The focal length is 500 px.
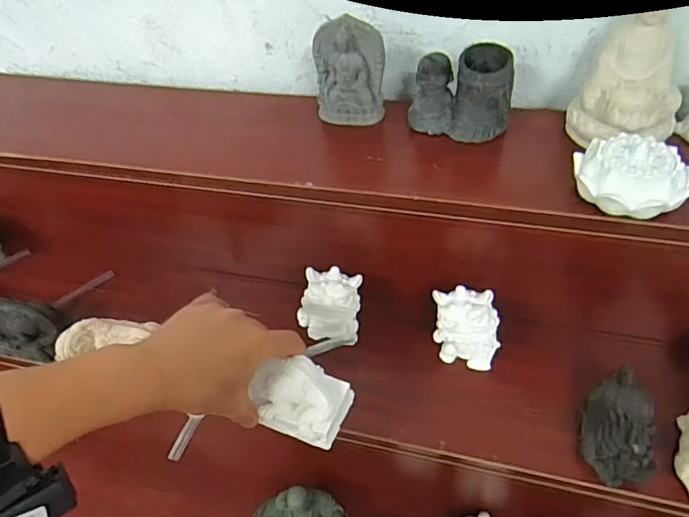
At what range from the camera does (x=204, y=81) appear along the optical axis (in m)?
0.796

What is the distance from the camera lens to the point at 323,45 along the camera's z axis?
61.3 cm

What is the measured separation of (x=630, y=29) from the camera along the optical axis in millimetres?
547

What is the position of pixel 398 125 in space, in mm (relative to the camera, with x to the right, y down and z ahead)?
(73, -179, 674)

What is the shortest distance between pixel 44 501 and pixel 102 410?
7.3 cm

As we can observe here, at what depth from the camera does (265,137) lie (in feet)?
2.669

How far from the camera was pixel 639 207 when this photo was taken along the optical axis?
0.477 metres

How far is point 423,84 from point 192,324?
1.281 feet

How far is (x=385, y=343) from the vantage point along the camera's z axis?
0.668m

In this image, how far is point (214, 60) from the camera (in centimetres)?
76.2

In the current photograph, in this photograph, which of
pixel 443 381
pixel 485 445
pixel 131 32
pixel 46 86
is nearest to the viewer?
pixel 485 445

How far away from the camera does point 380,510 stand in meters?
0.649

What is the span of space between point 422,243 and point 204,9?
45.1 centimetres

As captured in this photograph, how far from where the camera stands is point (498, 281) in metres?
0.636

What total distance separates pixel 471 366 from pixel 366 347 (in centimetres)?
14.4

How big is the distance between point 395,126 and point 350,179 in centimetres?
10.7

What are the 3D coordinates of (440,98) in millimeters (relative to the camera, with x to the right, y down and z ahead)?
(116, -193, 607)

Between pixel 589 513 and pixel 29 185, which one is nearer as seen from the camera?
pixel 589 513

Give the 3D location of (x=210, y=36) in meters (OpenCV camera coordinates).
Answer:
(-0.195, -0.324, 0.731)

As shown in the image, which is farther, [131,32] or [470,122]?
[131,32]

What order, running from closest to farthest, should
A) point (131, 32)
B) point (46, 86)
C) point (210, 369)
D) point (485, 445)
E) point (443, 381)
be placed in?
point (210, 369) → point (485, 445) → point (443, 381) → point (131, 32) → point (46, 86)

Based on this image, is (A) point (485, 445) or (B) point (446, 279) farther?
(B) point (446, 279)

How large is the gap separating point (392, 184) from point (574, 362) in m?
0.343
